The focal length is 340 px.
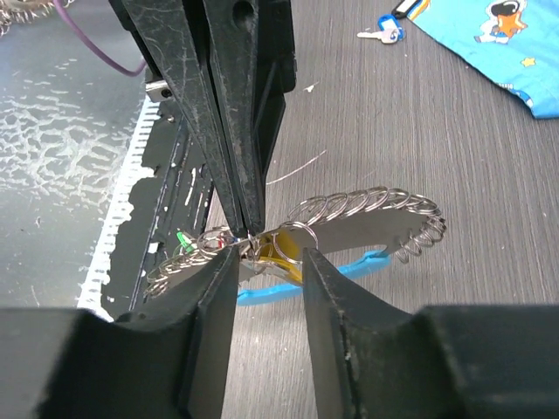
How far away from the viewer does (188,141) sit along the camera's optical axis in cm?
44.0

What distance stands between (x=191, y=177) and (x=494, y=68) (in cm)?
37.6

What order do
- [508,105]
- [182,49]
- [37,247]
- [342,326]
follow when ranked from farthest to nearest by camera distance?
[37,247], [508,105], [182,49], [342,326]

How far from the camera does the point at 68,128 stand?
19.09 inches

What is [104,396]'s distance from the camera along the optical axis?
1.64 inches

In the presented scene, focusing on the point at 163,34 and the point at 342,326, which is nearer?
the point at 342,326

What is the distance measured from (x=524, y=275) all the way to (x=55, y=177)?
55.2cm

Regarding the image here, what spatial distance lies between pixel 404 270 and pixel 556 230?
0.146 meters

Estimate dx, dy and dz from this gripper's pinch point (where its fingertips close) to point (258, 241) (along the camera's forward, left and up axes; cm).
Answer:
(0.6, 0.5, 0.5)

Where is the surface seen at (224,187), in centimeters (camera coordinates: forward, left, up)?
(13.3, 1.9, 1.0)

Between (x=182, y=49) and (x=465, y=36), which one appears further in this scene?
(x=465, y=36)

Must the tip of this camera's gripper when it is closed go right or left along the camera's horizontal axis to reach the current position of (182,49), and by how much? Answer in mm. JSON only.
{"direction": "left", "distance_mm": 30}

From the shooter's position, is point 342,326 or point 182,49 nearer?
point 342,326

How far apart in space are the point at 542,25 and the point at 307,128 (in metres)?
0.296

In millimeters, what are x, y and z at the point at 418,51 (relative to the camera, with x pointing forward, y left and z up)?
(430, -182, 206)

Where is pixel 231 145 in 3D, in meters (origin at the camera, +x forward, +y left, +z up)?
(0.129, 0.016, 0.026)

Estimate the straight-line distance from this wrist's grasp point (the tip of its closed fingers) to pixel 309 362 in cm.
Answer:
20.8

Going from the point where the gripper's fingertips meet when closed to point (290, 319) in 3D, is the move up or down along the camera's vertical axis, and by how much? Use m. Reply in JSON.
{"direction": "down", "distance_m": 0.086}

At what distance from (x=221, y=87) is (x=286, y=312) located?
0.848ft

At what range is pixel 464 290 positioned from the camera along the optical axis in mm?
316

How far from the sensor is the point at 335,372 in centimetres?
7.6

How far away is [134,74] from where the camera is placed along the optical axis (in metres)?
0.498

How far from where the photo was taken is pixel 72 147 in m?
0.470

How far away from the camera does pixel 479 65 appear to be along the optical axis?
39.8 cm

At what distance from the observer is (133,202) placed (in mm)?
417

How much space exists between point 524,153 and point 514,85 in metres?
0.078

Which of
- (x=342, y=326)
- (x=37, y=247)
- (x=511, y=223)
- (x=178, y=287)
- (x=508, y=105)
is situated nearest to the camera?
(x=342, y=326)
